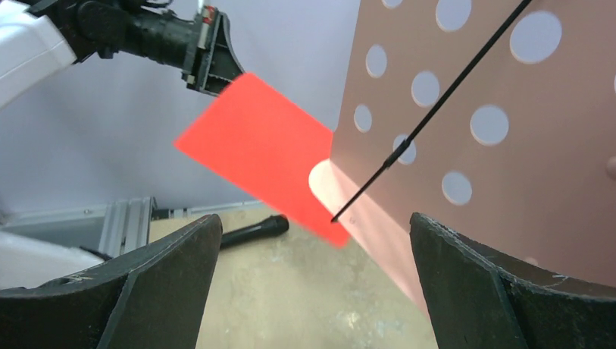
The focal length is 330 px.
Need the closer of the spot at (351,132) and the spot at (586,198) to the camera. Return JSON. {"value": "spot at (586,198)"}
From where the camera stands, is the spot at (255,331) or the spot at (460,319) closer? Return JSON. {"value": "spot at (460,319)"}
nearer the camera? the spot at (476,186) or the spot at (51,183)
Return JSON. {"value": "spot at (476,186)"}
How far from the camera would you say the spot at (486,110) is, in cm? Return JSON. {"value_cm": 16.3}
